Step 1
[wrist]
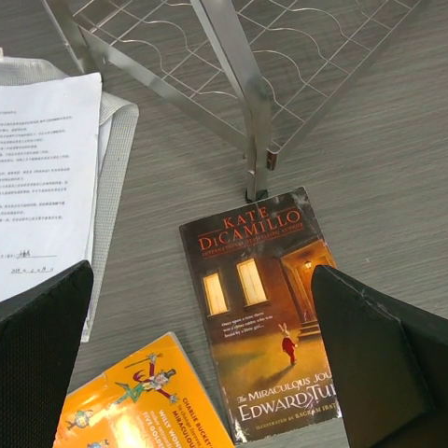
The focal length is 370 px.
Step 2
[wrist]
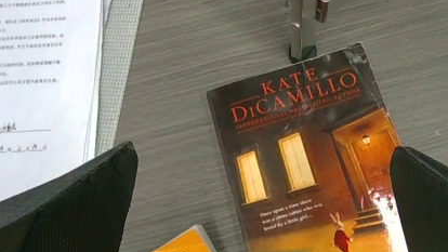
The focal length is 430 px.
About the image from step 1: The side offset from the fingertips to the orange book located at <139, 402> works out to 6cm to the left.
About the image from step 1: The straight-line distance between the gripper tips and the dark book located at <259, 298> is 19cm.
